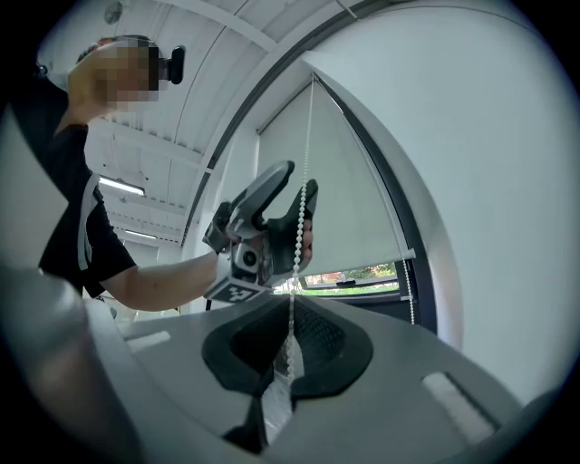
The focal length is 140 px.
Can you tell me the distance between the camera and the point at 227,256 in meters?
0.154

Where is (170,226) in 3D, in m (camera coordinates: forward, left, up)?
(3.487, 3.850, 0.114)

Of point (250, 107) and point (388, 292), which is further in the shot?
point (250, 107)

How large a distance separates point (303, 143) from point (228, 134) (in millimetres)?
1213

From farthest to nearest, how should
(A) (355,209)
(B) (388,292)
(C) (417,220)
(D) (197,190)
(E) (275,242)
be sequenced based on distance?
(D) (197,190) → (A) (355,209) → (B) (388,292) → (C) (417,220) → (E) (275,242)

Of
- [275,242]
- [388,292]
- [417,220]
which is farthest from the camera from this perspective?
[388,292]

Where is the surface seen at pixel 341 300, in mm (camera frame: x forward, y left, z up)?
(390, -151, -222)

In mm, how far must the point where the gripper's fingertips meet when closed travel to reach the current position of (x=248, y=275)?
68

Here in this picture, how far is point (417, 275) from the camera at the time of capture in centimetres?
24.6

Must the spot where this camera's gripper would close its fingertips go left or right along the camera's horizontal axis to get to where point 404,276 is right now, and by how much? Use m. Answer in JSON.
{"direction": "right", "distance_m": 0.289}

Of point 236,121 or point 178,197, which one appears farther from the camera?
point 178,197

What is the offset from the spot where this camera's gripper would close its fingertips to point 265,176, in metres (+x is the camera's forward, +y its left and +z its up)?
(0.047, 0.026, 0.116)

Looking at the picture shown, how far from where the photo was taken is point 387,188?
1.141ft

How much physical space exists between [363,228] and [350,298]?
0.704 feet

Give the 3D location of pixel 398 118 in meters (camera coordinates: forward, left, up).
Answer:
(0.127, -0.142, 0.151)

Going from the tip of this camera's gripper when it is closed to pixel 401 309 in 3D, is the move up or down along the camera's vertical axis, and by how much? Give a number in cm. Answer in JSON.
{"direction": "down", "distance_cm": 15.3}

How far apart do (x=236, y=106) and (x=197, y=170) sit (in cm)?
133.2

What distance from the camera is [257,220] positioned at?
0.590ft

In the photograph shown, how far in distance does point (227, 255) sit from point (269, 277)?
0.061m

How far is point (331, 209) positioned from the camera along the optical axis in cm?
48.0

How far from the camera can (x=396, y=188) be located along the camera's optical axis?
1.025 feet

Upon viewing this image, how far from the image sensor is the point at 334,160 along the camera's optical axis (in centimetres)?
50.6

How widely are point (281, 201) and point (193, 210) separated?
292.5cm

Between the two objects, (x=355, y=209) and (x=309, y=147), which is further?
(x=309, y=147)

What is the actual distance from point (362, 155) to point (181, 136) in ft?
6.852

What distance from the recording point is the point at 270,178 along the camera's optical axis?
14.8 cm

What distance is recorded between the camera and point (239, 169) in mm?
884
